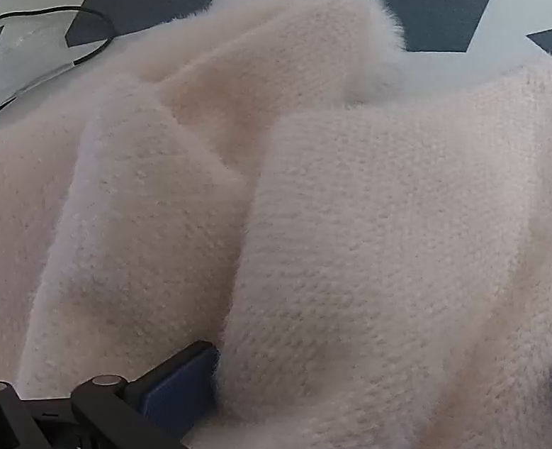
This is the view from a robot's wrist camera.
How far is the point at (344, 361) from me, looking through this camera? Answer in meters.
Roughly 0.114 meters from the viewpoint.
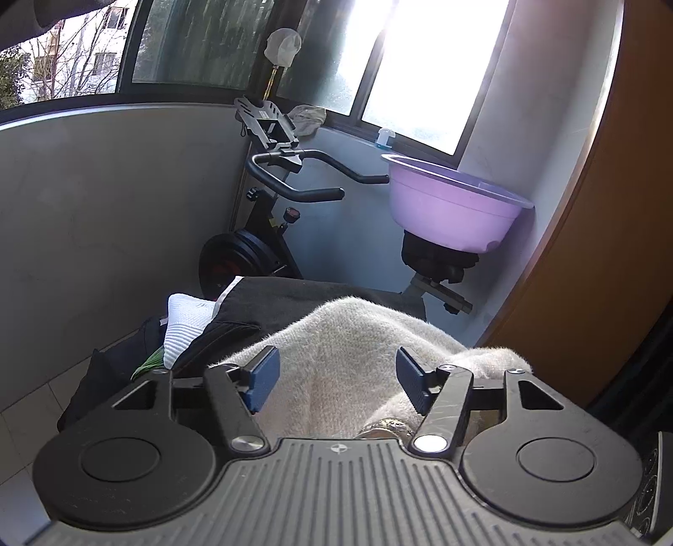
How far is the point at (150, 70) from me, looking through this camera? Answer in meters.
Roughly 0.835 meters from the viewpoint.
